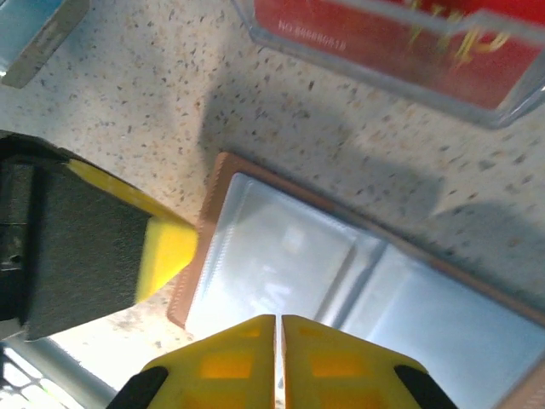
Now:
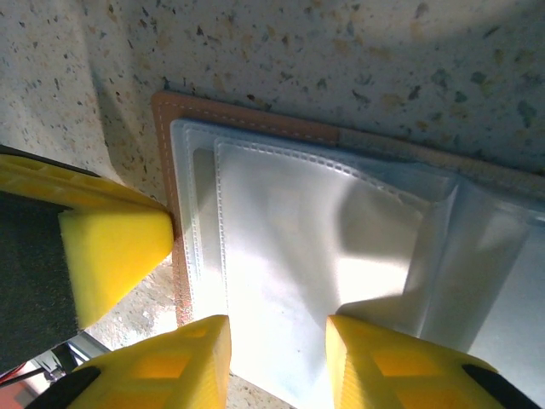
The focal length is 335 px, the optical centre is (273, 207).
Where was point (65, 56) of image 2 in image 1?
[147, 116]
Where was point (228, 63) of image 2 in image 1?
[266, 153]
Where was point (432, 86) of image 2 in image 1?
[367, 190]
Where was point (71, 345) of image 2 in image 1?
[7, 349]
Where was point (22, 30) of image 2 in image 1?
[117, 91]
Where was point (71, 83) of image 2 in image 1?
[143, 132]
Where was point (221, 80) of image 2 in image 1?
[259, 160]
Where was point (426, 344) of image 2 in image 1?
on the gripper
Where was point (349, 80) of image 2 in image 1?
[330, 178]
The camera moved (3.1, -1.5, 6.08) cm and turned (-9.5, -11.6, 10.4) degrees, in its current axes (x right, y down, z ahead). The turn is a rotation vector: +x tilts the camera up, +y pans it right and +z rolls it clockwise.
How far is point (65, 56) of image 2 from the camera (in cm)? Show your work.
Match in image 1: (147, 116)
Lens distortion: small
With the camera's turn undone = (147, 116) rotated by (9.5, 11.6, -10.4) degrees = (196, 79)
Shift in x = 196 - 65 = 131 px
Pixels from centre = 196 - 273 = -77 px
Depth = (focal length * move right - pixels from centre * move ahead) / shift = (335 * 3.1 - (-77) * 6.08) / 131 = (1038.5 - (-468.16)) / 131 = 1506.66 / 131 = 11.5 cm
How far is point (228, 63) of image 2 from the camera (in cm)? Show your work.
Match in image 1: (266, 153)
Lens distortion: small
With the camera's turn undone = (266, 153) rotated by (9.5, 11.6, -10.4) degrees = (320, 89)
Shift in x = 320 - 228 = 92 px
Pixels from centre = 320 - 273 = 47 px
Depth = (focal length * move right - pixels from centre * move ahead) / shift = (335 * 3.1 - 47 * 6.08) / 92 = (1038.5 - 285.76) / 92 = 752.74 / 92 = 8.2 cm
